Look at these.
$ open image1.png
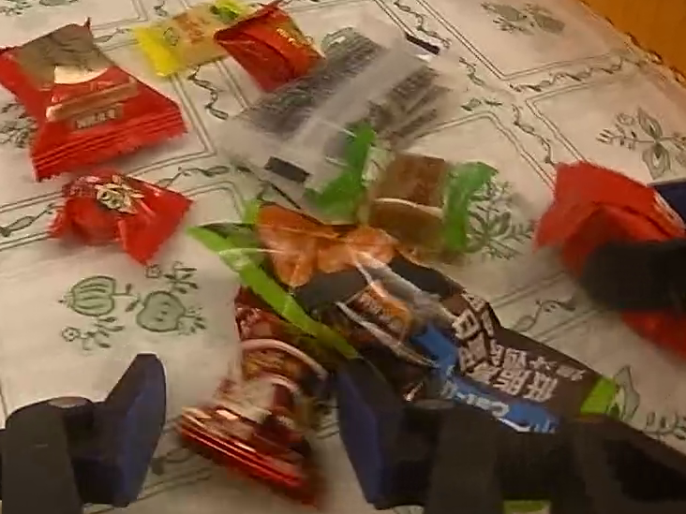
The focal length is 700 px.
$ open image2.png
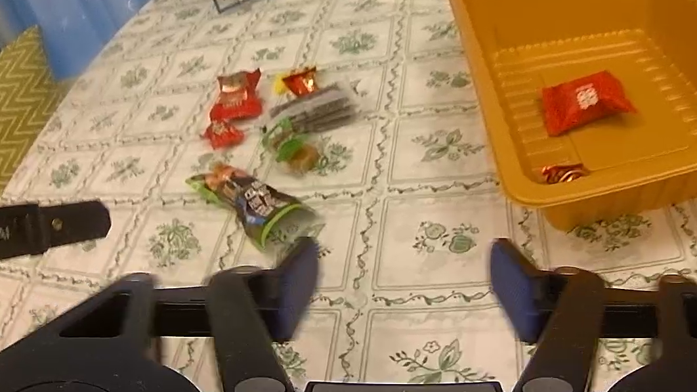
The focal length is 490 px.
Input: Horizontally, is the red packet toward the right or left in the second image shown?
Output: Right.
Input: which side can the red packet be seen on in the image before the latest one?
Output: Left.
